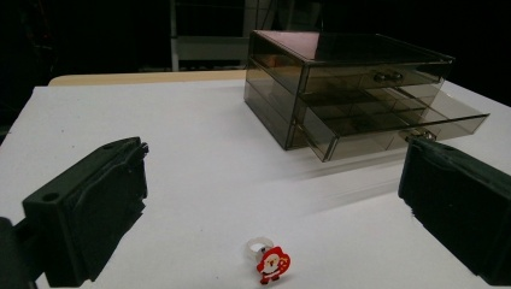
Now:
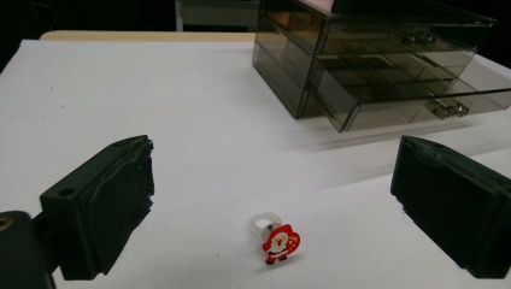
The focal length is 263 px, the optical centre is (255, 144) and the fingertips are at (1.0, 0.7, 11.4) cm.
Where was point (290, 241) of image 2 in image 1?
[281, 262]
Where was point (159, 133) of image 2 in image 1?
[157, 165]
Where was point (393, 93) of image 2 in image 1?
[372, 123]
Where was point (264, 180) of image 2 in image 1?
[257, 207]
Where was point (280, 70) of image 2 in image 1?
[269, 106]
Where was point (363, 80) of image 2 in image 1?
[344, 112]
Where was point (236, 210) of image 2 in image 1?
[232, 236]
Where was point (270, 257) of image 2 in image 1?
[264, 277]
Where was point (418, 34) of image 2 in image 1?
[388, 72]
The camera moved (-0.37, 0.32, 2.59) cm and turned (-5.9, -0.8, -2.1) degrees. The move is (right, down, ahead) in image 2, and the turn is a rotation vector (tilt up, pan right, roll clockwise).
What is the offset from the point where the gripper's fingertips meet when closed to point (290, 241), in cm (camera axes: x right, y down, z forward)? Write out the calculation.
Same point in image 1: (281, 262)
Lens distortion: small
Corrected for the turn = (281, 262) rotated by (5.9, 0.8, 2.1) degrees = (280, 232)
Disparity in x = 280 - 290 = -10 px
Pixels from centre = 280 - 255 = 25 px
Depth = (focal length × move right - pixels from centre × move ahead) / disparity = (263 × (-0.37) - 25 × 2.59) / (-10) = (-97.31 - 64.75) / (-10) = -162.06 / (-10) = 16.2 cm
Right of the camera = (x - centre x) × depth / focal length = (290 - 255) × 16.2 / 263 = 2.2 cm
Down from the camera = (y - centre y) × depth / focal length = (241 - 144) × 16.2 / 263 = 6.0 cm
From the fingertips = (right, down, depth) - fingertips = (2.2, 6.0, 16.2) - (1.0, 0.7, 11.4) = (1.2, 5.3, 4.8) cm
Would closing now pinch that exact spot? no
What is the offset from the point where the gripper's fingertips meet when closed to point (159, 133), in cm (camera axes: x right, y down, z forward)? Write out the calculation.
Same point in image 1: (157, 165)
Lens distortion: small
Corrected for the turn = (157, 165) rotated by (5.9, 0.8, 2.1) degrees = (161, 134)
Disparity in x = 161 - 159 = 2 px, too small to triangulate
Estimated depth ≈ 23.4 cm
Right of the camera = (x - centre x) × depth / focal length = (159 - 255) × 23.4 / 263 = -8.5 cm
Down from the camera = (y - centre y) × depth / focal length = (133 - 144) × 23.4 / 263 = -1.0 cm
From the fingertips = (right, down, depth) - fingertips = (-8.5, -1.0, 23.4) - (1.0, 0.7, 11.4) = (-9.5, -1.7, 12.0) cm
Would closing now pinch that exact spot? no
